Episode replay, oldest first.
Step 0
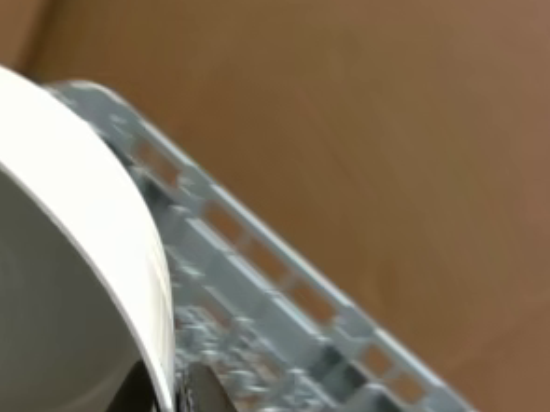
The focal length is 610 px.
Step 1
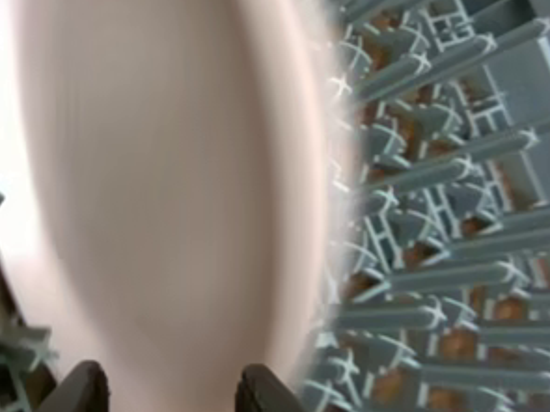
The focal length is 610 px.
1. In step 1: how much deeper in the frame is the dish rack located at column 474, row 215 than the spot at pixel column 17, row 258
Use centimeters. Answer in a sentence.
The depth of the dish rack located at column 474, row 215 exceeds that of the spot at pixel column 17, row 258 by 17.7 centimeters.
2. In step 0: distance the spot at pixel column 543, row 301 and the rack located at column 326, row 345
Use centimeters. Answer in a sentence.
The distance of the spot at pixel column 543, row 301 from the rack located at column 326, row 345 is about 18.2 centimeters.
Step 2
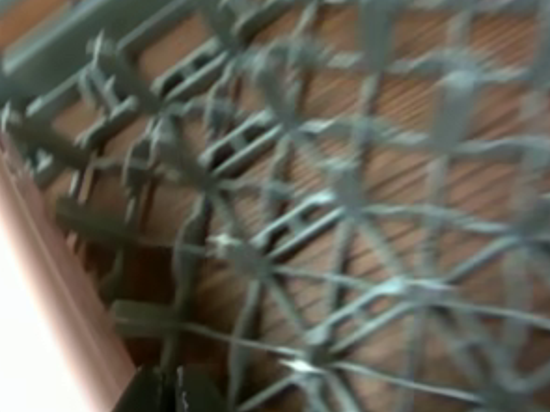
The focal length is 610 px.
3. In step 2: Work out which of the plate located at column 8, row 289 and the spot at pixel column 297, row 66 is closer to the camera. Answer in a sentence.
The nearer to the camera, of the plate located at column 8, row 289 and the spot at pixel column 297, row 66, is the plate located at column 8, row 289.
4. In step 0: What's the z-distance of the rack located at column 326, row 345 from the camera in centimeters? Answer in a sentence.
Looking through the camera, the rack located at column 326, row 345 is about 51.9 centimeters away.
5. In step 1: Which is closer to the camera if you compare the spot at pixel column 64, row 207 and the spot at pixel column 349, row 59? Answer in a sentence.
Between the spot at pixel column 349, row 59 and the spot at pixel column 64, row 207, the nearer to the camera turns out to be the spot at pixel column 64, row 207.
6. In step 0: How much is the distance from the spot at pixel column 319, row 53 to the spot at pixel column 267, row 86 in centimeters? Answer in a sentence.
As the crow flies, the spot at pixel column 319, row 53 to the spot at pixel column 267, row 86 is 5.7 centimeters.
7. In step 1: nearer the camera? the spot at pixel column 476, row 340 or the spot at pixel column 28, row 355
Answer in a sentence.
Of the two, the spot at pixel column 476, row 340 and the spot at pixel column 28, row 355, the one nearest the camera is the spot at pixel column 28, row 355.
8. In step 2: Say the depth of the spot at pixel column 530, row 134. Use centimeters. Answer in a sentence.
The distance from the camera to the spot at pixel column 530, row 134 is 30.7 centimeters.
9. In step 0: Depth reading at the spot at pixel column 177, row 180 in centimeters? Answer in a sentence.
The estimated depth of the spot at pixel column 177, row 180 from the camera is 53.0 centimeters.
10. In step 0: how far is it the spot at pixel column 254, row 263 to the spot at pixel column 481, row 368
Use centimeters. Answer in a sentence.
distance from the spot at pixel column 254, row 263 to the spot at pixel column 481, row 368 is roughly 22.7 centimeters
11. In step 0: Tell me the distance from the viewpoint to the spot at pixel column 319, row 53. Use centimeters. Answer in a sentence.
The spot at pixel column 319, row 53 lies at roughly 53.2 centimeters from the camera.
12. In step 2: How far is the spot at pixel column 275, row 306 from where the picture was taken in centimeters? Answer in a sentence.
From the lens, the spot at pixel column 275, row 306 is about 30.8 centimeters away.
